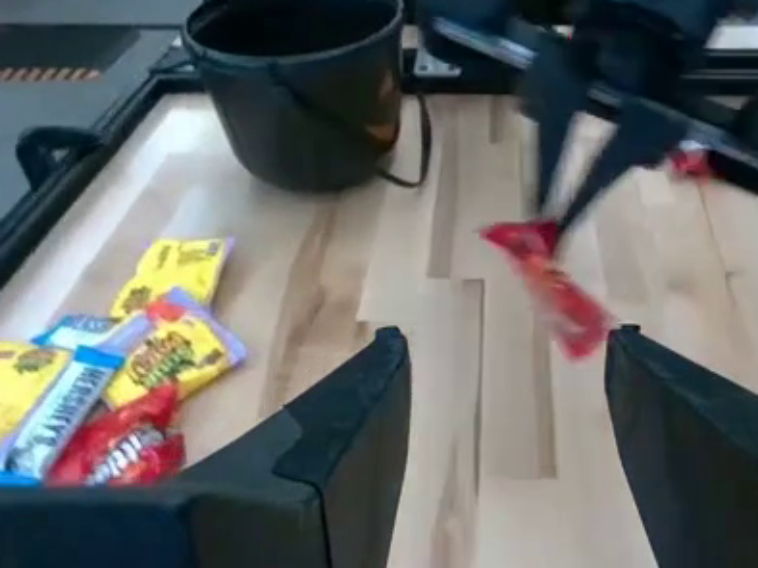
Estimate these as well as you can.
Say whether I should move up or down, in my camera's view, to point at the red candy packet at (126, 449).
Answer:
Down
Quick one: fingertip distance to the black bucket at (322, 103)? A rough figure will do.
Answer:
389 millimeters
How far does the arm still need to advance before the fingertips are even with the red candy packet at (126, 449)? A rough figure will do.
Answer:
184 millimeters
